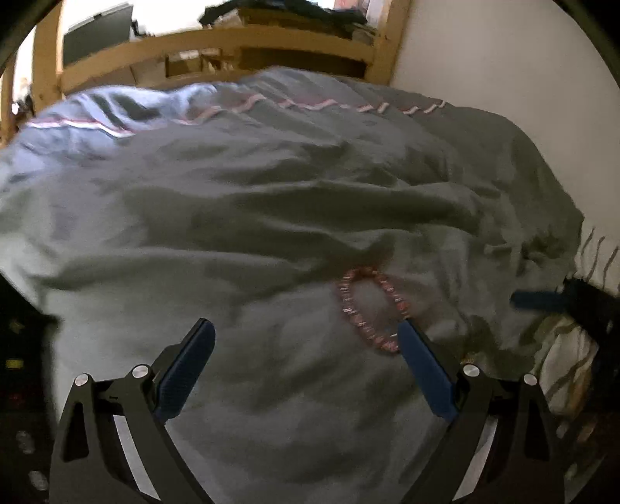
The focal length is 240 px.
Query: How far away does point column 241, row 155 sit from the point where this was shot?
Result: Roughly 0.22 metres from the viewpoint.
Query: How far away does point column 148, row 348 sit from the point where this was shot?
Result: Roughly 0.11 metres from the viewpoint.
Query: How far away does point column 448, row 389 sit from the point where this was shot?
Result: Roughly 0.06 metres from the viewpoint.
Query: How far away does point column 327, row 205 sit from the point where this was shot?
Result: Roughly 0.19 metres from the viewpoint.
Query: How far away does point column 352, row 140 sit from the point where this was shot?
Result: Roughly 0.29 metres from the viewpoint.
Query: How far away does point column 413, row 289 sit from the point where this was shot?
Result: Roughly 0.18 metres from the viewpoint.
